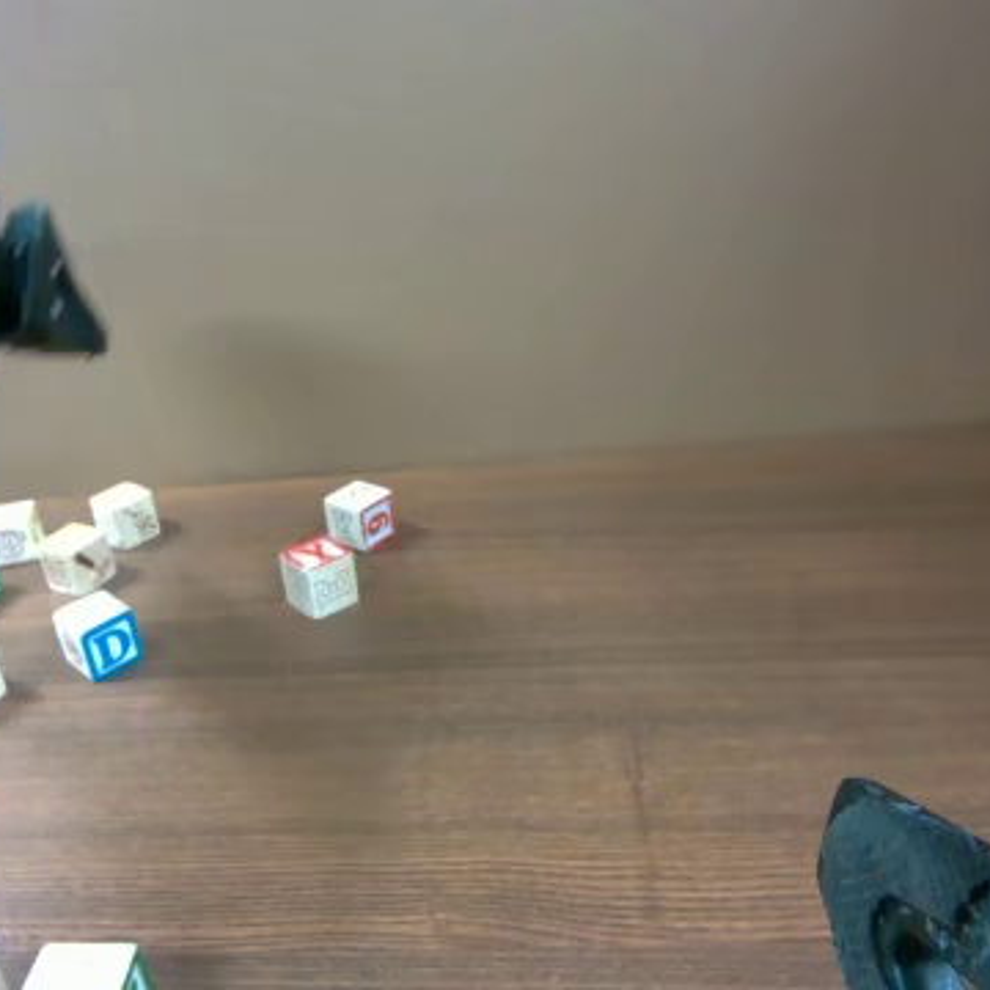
Would the gripper still be short of the blue-marked cube at x=92, y=622 after advancing 40 cm in the direction it points? Write 1 for yes and 0 for no.
Answer:
0
Does the blue-marked cube at x=92, y=622 sit on the left-hand side of the gripper in this picture? Write 1 for yes and 0 for no.
Answer:
1
Tell me if the pale block at x=320, y=573 is further right than the fingers. Write 1 for yes and 0 for no.
Answer:
0
What's the remaining forward stroke to the pale block at x=320, y=573?
Answer:
33.3 cm
